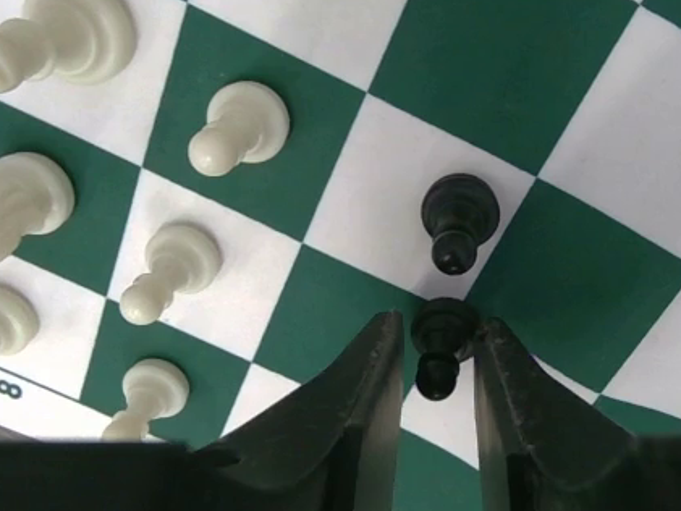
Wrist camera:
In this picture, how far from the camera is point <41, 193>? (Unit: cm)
approximately 15.7cm
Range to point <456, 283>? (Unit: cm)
approximately 15.1cm
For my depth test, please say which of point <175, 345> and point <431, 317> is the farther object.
point <175, 345>
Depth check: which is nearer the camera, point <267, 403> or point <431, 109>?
point <431, 109>
